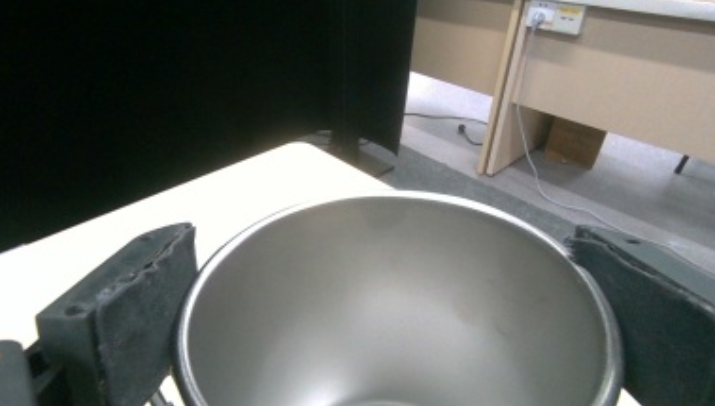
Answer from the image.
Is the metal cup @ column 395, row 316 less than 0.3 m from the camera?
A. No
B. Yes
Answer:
B
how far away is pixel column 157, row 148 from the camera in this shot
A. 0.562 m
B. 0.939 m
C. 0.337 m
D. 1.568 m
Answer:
B
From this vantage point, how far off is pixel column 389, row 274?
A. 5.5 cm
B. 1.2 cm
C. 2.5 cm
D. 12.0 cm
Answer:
D
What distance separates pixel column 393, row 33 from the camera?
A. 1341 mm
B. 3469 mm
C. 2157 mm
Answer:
A
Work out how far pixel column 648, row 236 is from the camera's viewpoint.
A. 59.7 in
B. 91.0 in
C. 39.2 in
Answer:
A
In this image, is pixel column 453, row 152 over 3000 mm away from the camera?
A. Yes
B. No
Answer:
B
